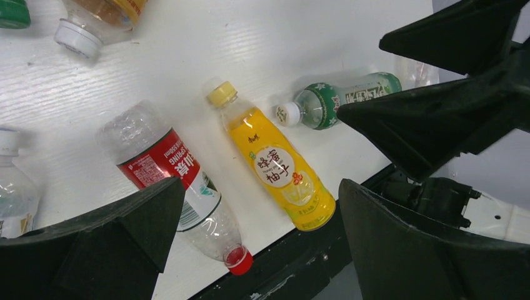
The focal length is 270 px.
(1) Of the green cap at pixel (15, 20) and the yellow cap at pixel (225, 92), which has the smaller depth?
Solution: the green cap
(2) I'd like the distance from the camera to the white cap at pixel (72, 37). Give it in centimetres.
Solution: approx. 21.5 cm
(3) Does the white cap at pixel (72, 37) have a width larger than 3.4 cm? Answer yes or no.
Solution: no
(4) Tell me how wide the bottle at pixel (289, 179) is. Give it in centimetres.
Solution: approx. 5.4 cm
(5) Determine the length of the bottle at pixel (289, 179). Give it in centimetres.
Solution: approx. 21.7 cm
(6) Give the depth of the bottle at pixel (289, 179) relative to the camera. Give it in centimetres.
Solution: approx. 32.7 cm
